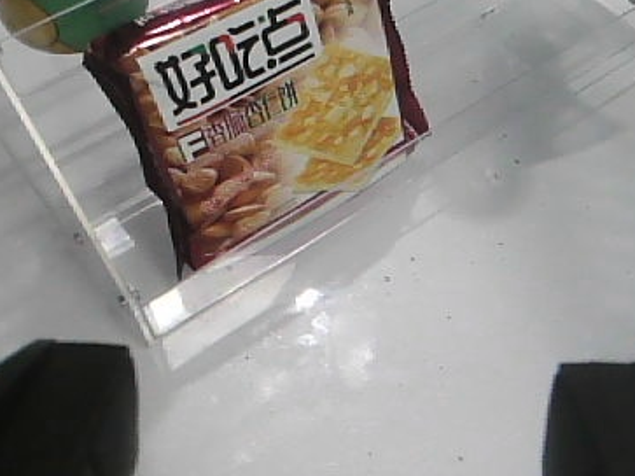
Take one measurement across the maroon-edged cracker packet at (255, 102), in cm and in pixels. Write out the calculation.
Physical size ≈ 13.6 cm
Edges: (141, 156), (397, 36)
Size in pixels = sqrt((397 - 141)^2 + (156 - 36)^2) = 283 px
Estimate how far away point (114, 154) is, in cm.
47.4
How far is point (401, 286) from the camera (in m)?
0.418
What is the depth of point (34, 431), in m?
0.092
